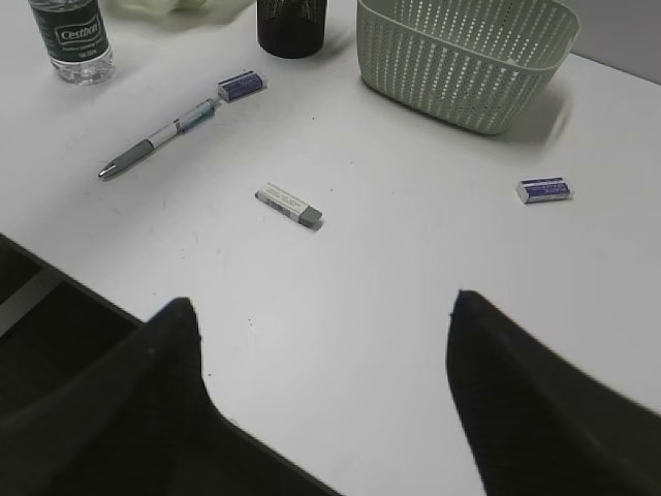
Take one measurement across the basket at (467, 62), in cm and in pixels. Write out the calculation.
Actual size ≈ 19.0 cm
Edges: (360, 67), (559, 67)
Apparent size = 559 − 360 = 199 px
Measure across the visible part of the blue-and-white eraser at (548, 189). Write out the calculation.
Actual size ≈ 4.8 cm
Edges: (518, 193), (570, 187)
Apparent size = √((570 − 518)² + (193 − 187)²) = 52 px
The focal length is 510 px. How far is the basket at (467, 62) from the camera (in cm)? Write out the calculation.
Depth = focal length × actual size / apparent size = 510 × 19.0 / 199 = 48.7 cm
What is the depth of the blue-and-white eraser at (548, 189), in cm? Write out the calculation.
Depth = focal length × actual size / apparent size = 510 × 4.8 / 52 = 47.1 cm
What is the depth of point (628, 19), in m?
0.581
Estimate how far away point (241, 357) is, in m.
0.353
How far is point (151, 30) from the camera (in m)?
0.581
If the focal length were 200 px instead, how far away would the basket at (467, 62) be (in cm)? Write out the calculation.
Depth = focal length × actual size / apparent size = 200 × 19.0 / 199 = 19.1 cm
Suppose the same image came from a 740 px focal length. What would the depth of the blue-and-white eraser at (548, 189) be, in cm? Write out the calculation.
Depth = focal length × actual size / apparent size = 740 × 4.8 / 52 = 68.3 cm
